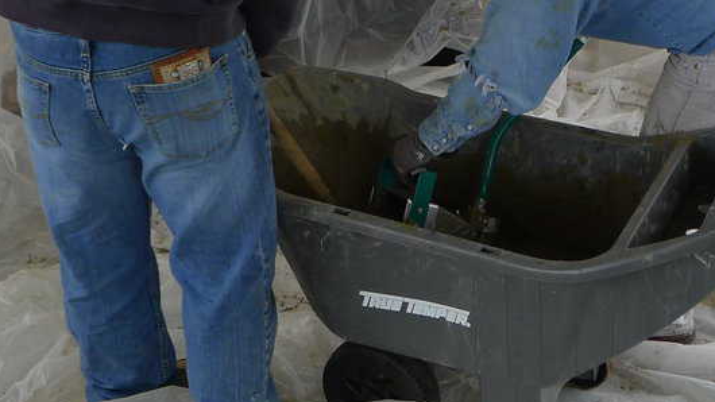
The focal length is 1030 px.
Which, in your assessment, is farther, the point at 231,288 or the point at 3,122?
the point at 3,122

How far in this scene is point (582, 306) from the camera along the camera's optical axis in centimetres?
158

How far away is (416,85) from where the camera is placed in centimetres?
305

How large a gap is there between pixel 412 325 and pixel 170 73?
588 millimetres

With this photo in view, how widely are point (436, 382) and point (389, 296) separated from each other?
1.24ft

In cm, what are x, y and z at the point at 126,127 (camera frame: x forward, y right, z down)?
(152, -32, -11)

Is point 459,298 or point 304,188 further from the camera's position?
point 304,188

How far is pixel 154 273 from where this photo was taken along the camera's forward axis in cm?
188

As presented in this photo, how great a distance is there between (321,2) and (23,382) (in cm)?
128

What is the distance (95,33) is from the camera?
1412mm

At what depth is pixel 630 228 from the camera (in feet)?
5.31

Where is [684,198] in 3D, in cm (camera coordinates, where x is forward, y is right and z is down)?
(188, 62, 0)

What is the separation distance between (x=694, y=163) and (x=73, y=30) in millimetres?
1117

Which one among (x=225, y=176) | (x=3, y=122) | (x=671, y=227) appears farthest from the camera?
(x=3, y=122)

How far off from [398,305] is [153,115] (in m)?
0.52

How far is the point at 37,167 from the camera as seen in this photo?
166cm

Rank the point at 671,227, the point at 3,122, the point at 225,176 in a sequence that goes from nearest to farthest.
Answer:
the point at 225,176 → the point at 671,227 → the point at 3,122

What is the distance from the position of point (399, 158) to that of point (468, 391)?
57 centimetres

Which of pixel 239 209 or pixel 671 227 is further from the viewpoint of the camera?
pixel 671 227

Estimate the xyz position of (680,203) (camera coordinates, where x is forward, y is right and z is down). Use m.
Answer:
(1.87, 0.61, 0.01)

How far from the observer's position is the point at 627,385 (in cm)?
211

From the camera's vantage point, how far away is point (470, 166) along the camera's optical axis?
2073 mm

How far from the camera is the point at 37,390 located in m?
2.15
